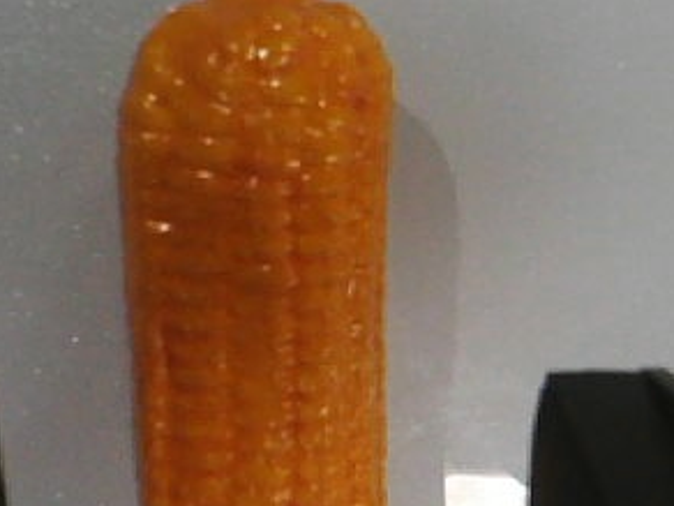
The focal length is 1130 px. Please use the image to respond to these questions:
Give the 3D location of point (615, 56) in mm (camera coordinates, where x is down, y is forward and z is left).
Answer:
(-36, 209, -50)

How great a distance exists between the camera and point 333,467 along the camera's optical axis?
0.574 feet

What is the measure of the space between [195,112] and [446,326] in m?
0.071

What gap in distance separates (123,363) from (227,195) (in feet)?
0.198

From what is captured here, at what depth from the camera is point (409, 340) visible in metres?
0.212

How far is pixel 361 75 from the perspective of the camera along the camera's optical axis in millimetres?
170

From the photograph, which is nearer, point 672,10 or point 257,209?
point 257,209

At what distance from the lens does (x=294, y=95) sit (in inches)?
6.50

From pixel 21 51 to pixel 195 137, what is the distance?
6.0 centimetres

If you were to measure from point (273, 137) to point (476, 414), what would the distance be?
0.075 meters

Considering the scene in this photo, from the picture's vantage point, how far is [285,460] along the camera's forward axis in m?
0.172

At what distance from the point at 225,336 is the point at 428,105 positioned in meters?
0.066

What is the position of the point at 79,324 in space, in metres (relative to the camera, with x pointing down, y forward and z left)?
(0.013, 0.211, 0.048)

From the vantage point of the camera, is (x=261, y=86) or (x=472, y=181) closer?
(x=261, y=86)

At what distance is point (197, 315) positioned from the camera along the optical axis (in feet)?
0.550

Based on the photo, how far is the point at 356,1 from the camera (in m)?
0.207

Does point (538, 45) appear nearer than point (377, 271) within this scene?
No

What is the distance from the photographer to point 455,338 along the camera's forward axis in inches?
8.35

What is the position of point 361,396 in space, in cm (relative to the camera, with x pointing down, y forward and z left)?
(2.2, 17.6, -0.4)

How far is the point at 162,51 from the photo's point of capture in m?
0.168

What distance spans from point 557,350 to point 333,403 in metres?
0.057
